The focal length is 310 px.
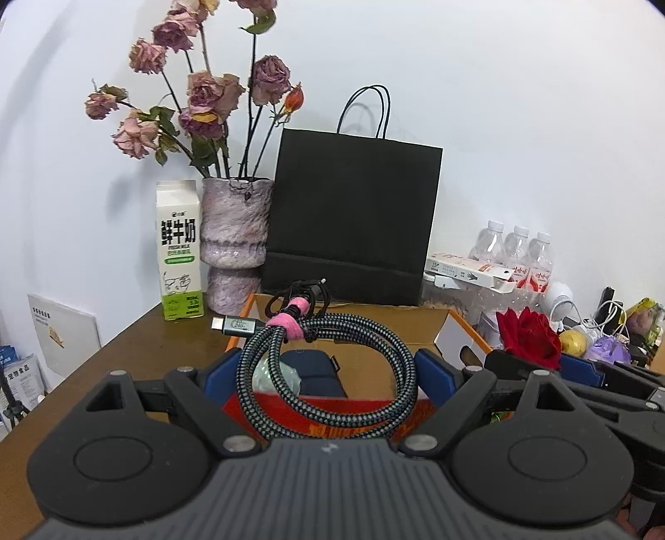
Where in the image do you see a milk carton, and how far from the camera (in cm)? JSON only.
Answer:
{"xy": [180, 249], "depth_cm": 45.9}

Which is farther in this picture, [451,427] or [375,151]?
[375,151]

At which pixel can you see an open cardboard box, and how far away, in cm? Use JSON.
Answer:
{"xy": [420, 318], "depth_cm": 49.2}

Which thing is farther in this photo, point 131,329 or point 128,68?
point 128,68

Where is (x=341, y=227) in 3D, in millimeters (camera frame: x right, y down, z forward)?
(15, -76, 474)

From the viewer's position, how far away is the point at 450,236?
0.57 m

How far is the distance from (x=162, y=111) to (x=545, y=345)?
575 millimetres

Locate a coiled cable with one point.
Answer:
[328, 366]

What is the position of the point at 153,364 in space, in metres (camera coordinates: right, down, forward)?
(-0.244, 0.120, 0.364)

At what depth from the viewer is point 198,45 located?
479 mm

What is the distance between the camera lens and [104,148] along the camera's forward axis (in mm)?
563

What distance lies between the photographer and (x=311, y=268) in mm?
493

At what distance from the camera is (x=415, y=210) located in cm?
44.9

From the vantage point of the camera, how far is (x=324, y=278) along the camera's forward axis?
0.50 meters

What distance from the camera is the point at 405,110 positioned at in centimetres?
50.8

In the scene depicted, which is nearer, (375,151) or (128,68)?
(375,151)

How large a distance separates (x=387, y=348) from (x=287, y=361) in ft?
0.84

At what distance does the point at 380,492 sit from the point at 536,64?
763 millimetres

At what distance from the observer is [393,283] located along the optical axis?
0.49 meters

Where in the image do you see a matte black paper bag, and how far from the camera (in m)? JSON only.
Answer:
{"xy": [351, 216], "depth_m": 0.467}

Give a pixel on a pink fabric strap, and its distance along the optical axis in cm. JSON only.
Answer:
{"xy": [289, 322], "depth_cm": 16.2}

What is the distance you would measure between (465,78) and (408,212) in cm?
32.6
